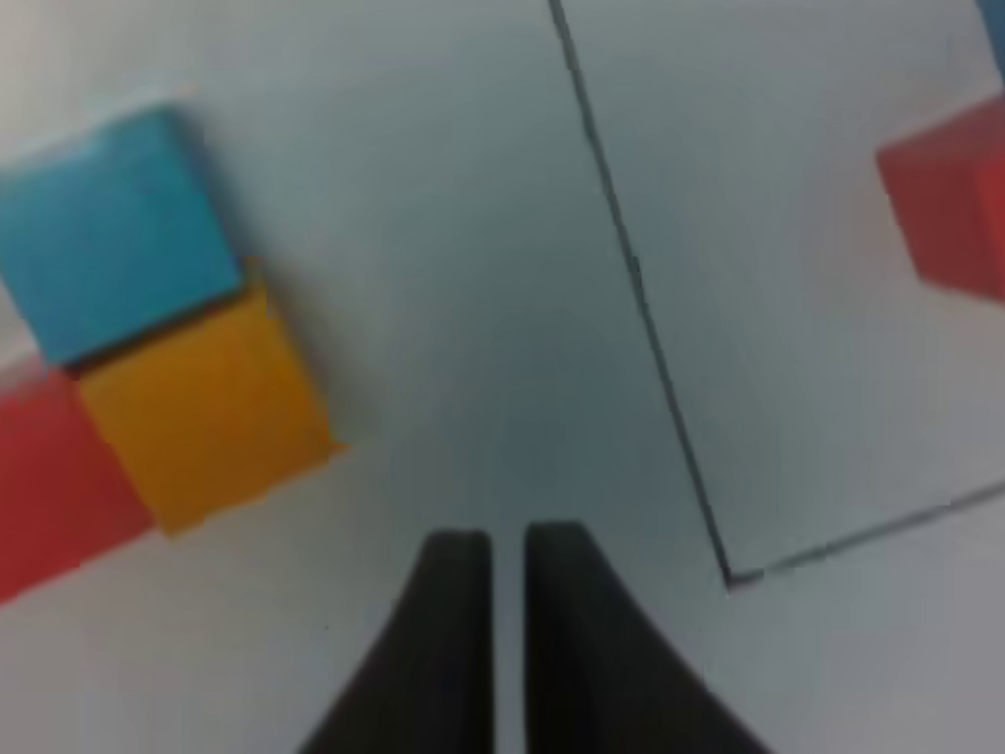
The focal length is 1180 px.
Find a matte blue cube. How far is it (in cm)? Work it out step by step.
Position in the image: (100, 234)
Opposite edges: (2, 278), (205, 194)
Apparent span = √((205 - 2)² + (278 - 194)²) = 220 px
Real span ≈ 4.3 cm
Depth = focal length × real span / apparent span = 1180 × 4.3 / 220 = 23.1 cm
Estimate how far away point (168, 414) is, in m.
0.237
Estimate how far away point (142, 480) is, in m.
0.238
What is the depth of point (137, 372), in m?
0.234
